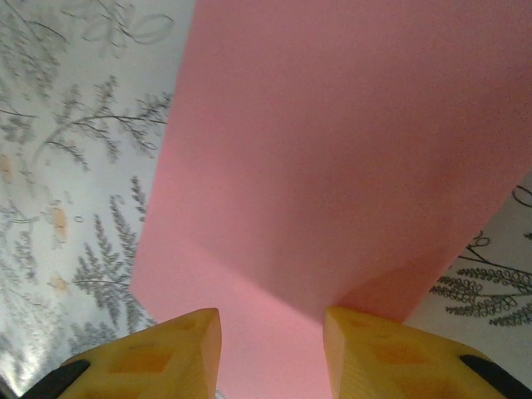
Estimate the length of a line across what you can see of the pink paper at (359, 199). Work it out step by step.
Real span ~ 11.6 cm
Endpoints: (150, 199), (502, 199)
Span in pixels = 502 - 150 = 352 px
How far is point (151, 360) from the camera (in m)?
0.070
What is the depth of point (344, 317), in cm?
8.1
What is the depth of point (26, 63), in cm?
15.7
